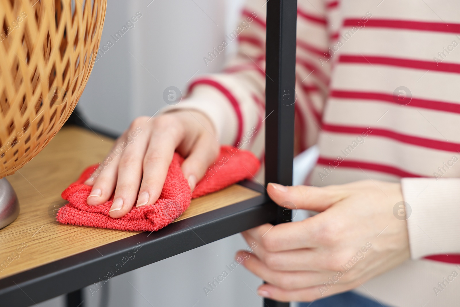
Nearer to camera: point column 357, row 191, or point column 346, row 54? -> Point column 357, row 191
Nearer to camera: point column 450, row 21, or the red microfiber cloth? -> The red microfiber cloth
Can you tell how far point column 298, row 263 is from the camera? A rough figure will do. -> 70 cm
